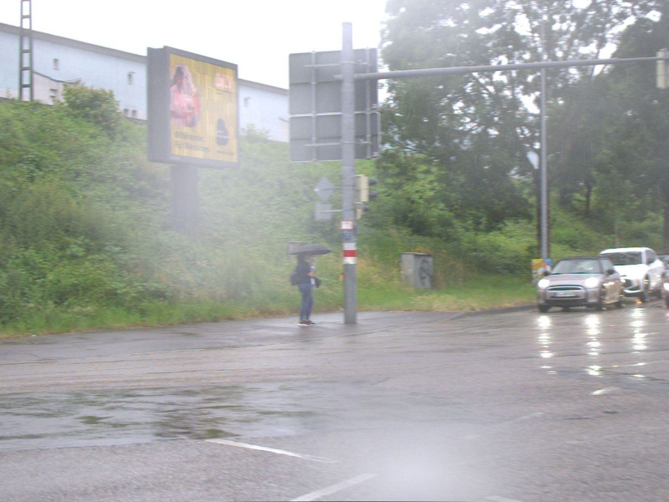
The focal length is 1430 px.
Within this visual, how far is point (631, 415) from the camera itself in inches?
447

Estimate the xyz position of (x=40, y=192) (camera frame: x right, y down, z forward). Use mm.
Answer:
(-6534, -1283, 31842)

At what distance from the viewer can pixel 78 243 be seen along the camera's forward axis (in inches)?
1222

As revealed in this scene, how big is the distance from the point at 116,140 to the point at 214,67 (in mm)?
6019

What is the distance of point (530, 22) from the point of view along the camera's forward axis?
48153mm

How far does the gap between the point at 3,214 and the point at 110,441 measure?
68.5 ft

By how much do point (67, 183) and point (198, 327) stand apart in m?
5.83

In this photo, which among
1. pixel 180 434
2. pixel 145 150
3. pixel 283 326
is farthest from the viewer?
pixel 145 150

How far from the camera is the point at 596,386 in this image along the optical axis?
1359 cm

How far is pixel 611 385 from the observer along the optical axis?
13632 millimetres

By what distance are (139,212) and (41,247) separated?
17.1ft

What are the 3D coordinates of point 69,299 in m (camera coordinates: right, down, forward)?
(-5.36, 0.98, 28.96)

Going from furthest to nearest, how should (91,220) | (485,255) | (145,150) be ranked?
(485,255) → (145,150) → (91,220)

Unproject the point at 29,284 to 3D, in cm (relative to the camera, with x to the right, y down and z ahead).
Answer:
(-608, 66, 2853)

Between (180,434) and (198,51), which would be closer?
(180,434)

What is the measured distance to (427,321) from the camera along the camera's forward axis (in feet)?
104

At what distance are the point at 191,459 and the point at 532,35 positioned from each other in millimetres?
37325

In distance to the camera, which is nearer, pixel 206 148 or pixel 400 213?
pixel 206 148

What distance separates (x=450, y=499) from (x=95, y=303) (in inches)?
866

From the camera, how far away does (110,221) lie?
106ft

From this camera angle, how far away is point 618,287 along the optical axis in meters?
36.7

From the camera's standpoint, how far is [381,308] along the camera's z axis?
35361 millimetres

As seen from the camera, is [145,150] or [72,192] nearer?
[72,192]
